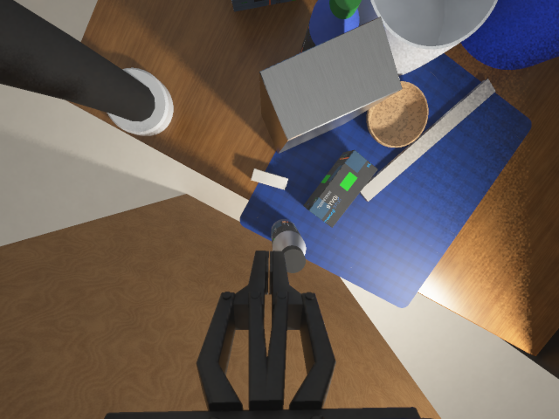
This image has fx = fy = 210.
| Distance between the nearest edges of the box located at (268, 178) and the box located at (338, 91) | 1.3 in |
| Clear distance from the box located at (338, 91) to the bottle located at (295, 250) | 4.3 in |
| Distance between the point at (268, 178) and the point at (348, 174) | 4.8 in |
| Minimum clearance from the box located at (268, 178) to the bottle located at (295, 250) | 2.1 in |
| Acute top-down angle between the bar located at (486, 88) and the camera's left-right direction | 42 degrees |
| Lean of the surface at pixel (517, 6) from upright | 2 degrees |
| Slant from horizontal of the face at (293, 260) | 0 degrees |
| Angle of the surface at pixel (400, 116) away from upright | 90 degrees |
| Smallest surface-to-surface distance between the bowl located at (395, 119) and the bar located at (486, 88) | 0.6 in |
